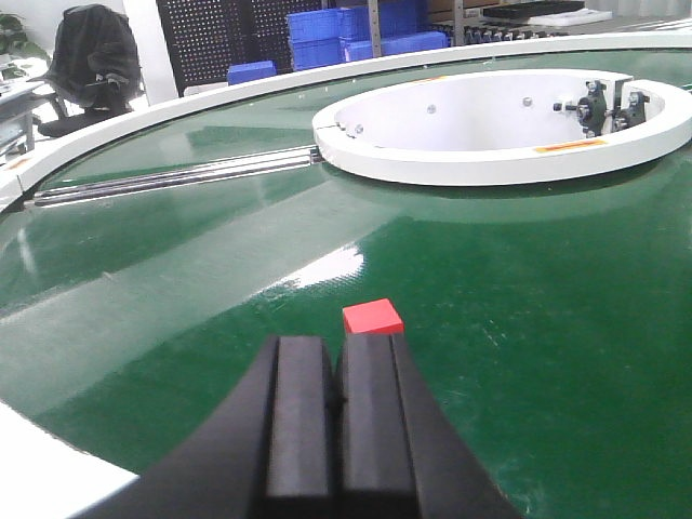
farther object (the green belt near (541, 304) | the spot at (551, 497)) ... The green belt near (541, 304)
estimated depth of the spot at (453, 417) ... 32.9 cm
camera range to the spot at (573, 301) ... 42.1 cm
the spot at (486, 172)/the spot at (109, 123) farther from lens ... The spot at (109, 123)
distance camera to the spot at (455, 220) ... 58.8 cm
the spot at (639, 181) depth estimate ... 62.0 cm
